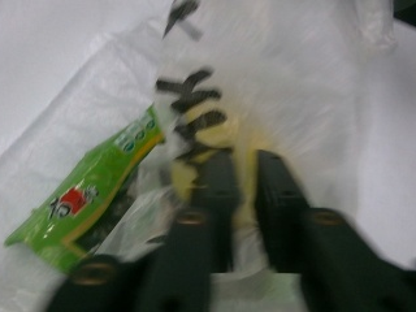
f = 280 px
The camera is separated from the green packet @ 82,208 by 14.3 centimetres.
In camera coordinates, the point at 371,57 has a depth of 28.0 centimetres.
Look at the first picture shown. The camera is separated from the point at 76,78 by 20.6 centimetres.
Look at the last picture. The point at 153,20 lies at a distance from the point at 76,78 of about 9.0 centimetres.
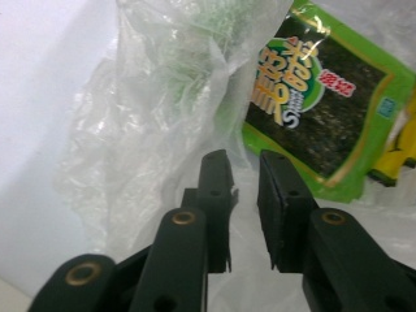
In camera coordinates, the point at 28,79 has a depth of 16.5 centimetres.
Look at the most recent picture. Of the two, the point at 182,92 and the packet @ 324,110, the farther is the packet @ 324,110.
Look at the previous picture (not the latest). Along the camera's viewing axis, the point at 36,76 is 20.1 centimetres out.
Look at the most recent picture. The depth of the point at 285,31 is 16.9 centimetres.
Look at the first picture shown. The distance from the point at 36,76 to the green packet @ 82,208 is 11.6 centimetres.
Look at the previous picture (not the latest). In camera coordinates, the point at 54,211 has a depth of 13.8 centimetres.
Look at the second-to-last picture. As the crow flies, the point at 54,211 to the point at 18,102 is 9.6 centimetres.
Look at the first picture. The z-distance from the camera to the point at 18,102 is 19.0 centimetres.
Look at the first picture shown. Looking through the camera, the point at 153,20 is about 24.8 centimetres away.
